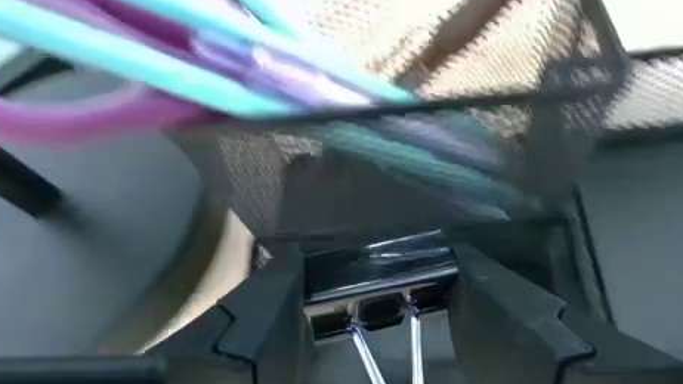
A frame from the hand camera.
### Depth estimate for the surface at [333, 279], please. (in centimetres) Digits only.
10.1

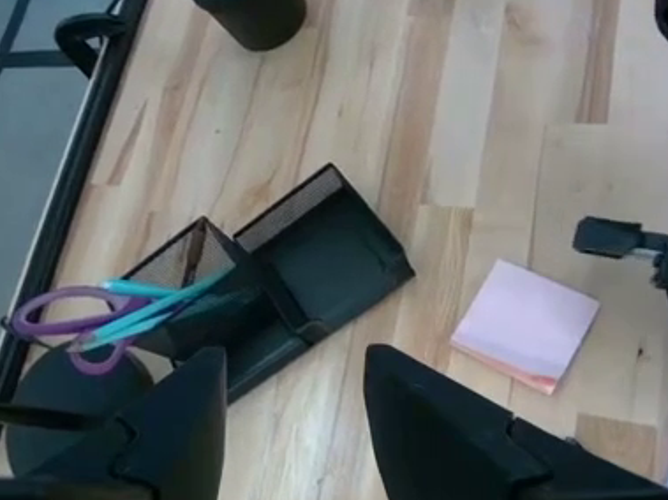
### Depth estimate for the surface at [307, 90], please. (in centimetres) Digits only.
56.6

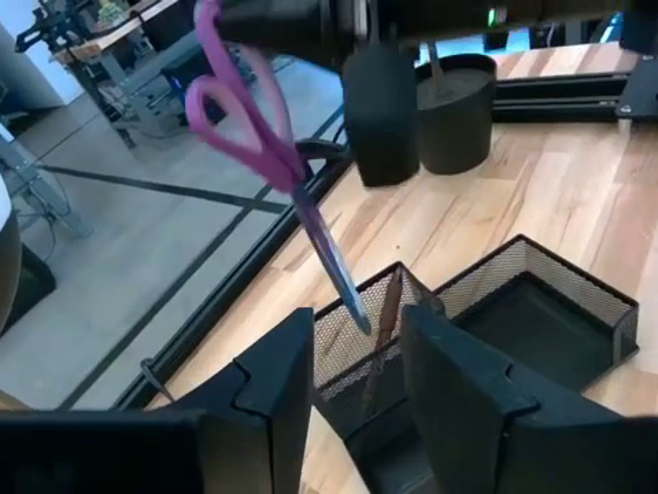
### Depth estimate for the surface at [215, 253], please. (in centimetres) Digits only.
209.3

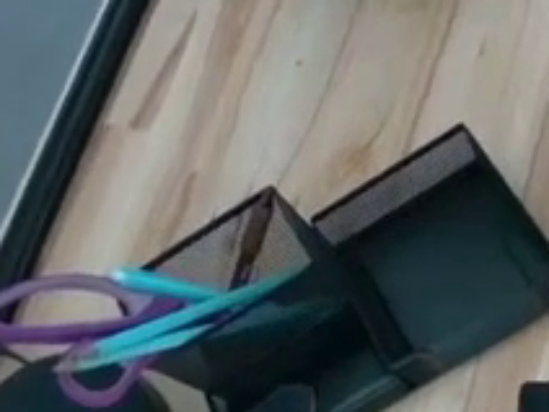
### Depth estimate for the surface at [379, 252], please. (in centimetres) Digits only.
50.5

